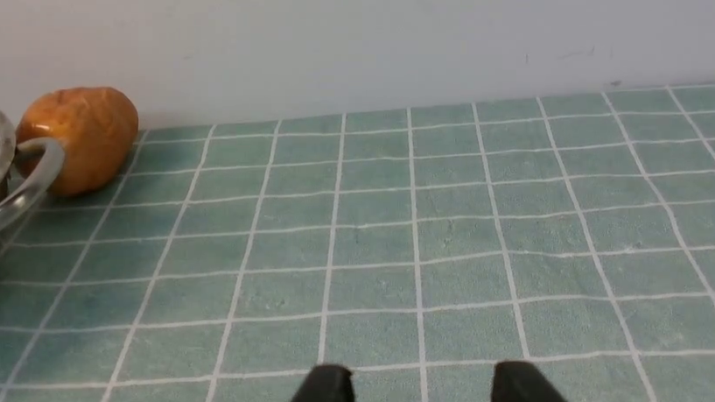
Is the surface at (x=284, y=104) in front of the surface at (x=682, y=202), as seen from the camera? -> No
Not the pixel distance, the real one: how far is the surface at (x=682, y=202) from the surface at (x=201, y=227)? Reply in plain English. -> I get 27 cm.
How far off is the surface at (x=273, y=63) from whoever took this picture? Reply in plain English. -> Maybe 56 cm.
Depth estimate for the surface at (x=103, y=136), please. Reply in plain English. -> Looks like 50 cm.
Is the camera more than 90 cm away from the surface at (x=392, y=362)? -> No
